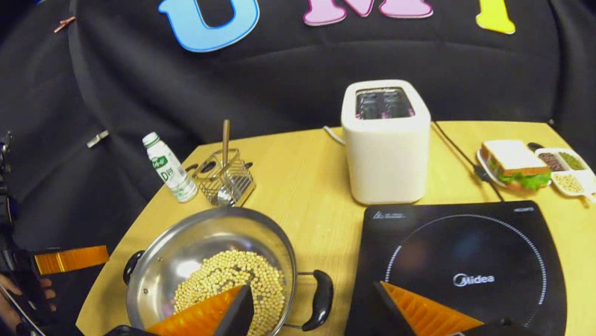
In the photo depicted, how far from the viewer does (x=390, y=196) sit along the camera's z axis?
1.224 ft

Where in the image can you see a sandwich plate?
(513, 164)

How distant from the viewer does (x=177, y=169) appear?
0.528m

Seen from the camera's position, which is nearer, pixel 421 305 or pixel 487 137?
pixel 421 305

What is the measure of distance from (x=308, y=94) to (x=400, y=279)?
62.9 cm

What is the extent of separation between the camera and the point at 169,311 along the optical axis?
0.270m

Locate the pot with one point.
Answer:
(189, 239)

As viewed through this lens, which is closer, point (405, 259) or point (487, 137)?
point (405, 259)

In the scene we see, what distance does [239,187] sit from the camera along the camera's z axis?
1.642 feet

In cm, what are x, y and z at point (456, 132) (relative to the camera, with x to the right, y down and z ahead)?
(39.5, -11.0, 50.6)

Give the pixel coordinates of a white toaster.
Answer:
(386,142)

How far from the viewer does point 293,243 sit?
14.99 inches

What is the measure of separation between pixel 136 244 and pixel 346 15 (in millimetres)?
924

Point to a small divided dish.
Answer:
[569, 172]

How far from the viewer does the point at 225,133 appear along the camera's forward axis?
496 millimetres

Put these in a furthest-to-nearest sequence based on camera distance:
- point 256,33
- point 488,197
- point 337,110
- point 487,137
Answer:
point 337,110
point 256,33
point 487,137
point 488,197

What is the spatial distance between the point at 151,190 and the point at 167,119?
1.303 feet

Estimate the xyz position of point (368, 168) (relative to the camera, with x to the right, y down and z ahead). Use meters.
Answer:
(0.106, 0.000, 0.353)

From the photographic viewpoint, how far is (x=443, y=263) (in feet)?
0.729

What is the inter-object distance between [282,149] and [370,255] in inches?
17.47

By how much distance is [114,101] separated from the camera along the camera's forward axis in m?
0.649

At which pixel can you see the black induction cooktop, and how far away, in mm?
[465, 260], 212 mm
